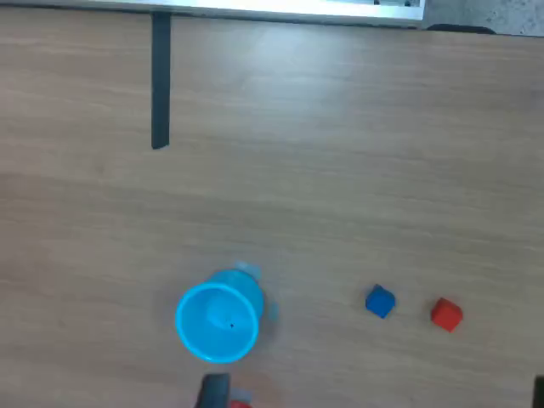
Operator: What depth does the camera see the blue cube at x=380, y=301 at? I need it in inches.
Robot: 23.9 inches
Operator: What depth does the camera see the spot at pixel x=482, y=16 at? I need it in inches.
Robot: 51.9 inches
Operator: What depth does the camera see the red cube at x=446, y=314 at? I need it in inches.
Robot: 23.4 inches
